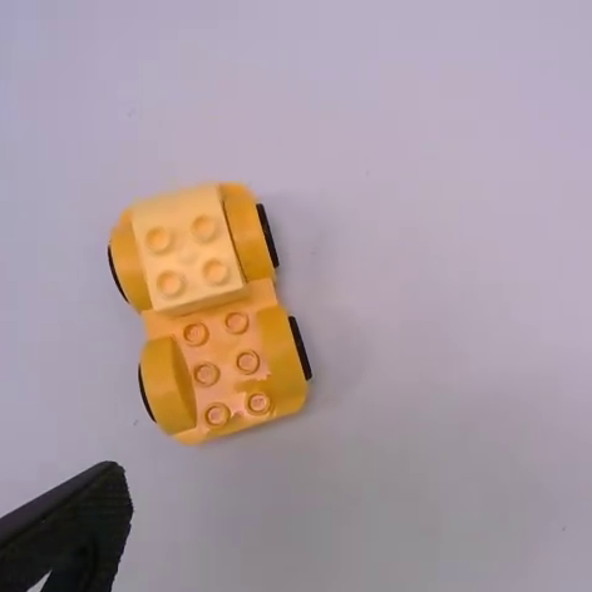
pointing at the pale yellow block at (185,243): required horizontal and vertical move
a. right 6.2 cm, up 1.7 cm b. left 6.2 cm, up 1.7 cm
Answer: b
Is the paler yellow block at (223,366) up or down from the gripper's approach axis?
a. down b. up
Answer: a
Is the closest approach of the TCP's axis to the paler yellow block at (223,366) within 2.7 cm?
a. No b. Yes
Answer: a
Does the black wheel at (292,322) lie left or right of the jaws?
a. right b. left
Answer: b
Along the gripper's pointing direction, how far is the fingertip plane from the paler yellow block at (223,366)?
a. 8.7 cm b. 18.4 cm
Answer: a
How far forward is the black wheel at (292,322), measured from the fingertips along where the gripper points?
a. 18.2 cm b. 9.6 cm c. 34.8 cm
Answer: b
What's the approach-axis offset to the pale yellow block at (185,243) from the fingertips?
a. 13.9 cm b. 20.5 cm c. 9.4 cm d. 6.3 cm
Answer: c
